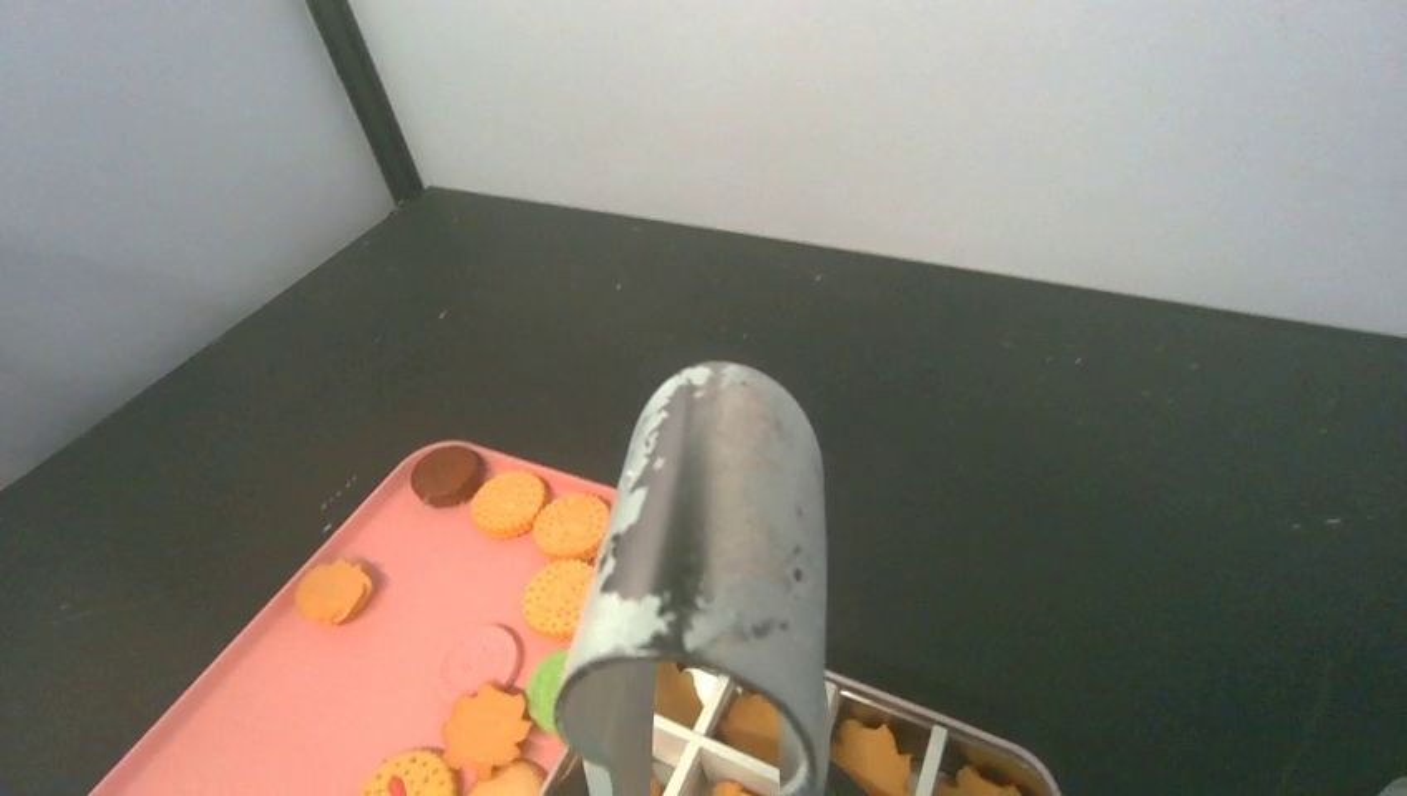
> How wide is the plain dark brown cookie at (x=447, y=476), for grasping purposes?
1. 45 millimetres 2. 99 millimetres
1. 45 millimetres
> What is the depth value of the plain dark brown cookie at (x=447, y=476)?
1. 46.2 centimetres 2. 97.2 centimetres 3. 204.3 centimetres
1. 46.2 centimetres
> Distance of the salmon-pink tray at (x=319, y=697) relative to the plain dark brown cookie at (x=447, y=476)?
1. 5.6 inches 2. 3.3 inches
1. 5.6 inches
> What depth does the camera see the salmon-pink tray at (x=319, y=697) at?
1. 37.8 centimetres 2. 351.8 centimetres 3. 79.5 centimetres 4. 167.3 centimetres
1. 37.8 centimetres
